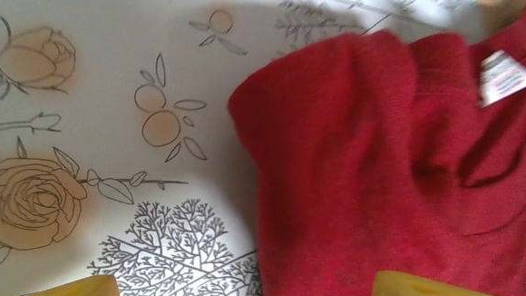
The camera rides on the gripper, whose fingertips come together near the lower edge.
### Approach-axis distance from fingertips to the small white care label at (502, 73), please.
1: 186 mm
2: 88 mm
2

### The red t-shirt at (387, 170): how far in front of the fingers, along the direction the hand points?
1: 49 mm
2: 25 mm
3: 18 mm
4: 35 mm
4

### Up or down from the gripper's aim in the wrist cam: how far to the small white care label at (502, 73)?
1: down by 39 mm
2: up by 39 mm
2

### How far to the side of the end effector does the small white care label at (502, 73) lie?
1: left by 115 mm
2: right by 115 mm
2

### What is the lateral distance, with direction, from the gripper tips to the red t-shirt at (387, 170)?
1: right by 48 mm
2: left by 48 mm
1

